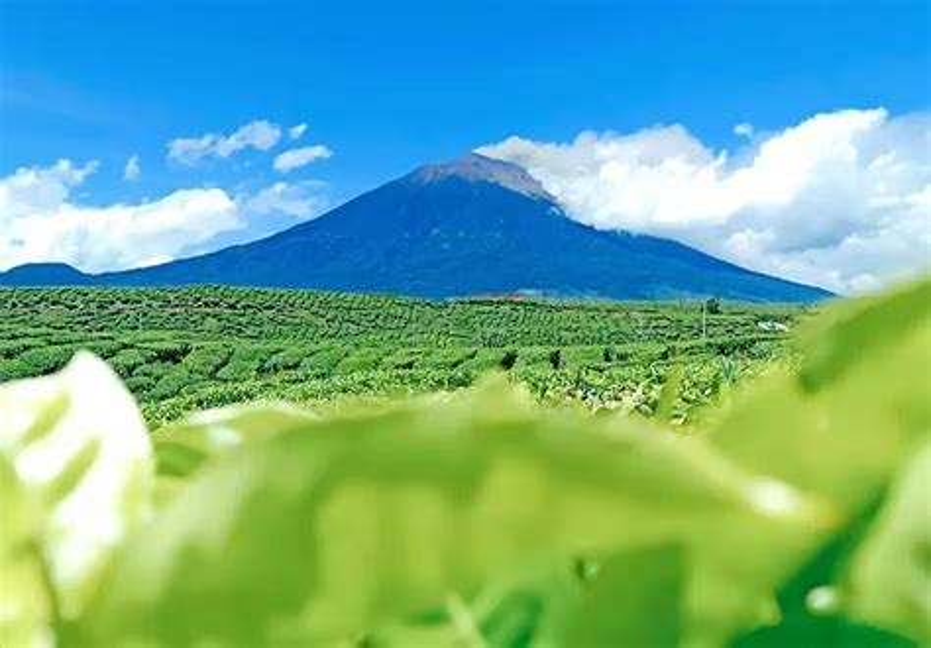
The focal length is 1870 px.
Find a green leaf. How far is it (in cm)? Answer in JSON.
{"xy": [220, 434], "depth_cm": 36.8}
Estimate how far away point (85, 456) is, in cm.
34.6
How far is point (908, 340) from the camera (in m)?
0.275
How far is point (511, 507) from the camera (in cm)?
25.7
